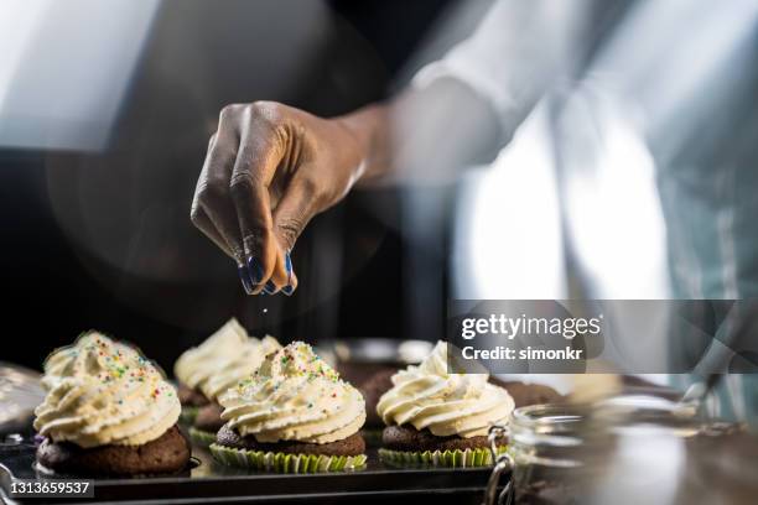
length the paper cupcake liner at [286, 461] please
[inches] Leave out the unit.
Answer:
2.7
The cupcake at [292, 417]: how wide (inches)? Leave out the unit.
Answer:
2.5
what's the real distance the paper cupcake liner at [286, 461] to the cupcake at [292, 417]
[inches] Leave out the unit.
Answer:
0.8
From where this photo was taken, how far away is the cupcake at [292, 417] (inches)? Leave out the unit.
Answer:
25.2
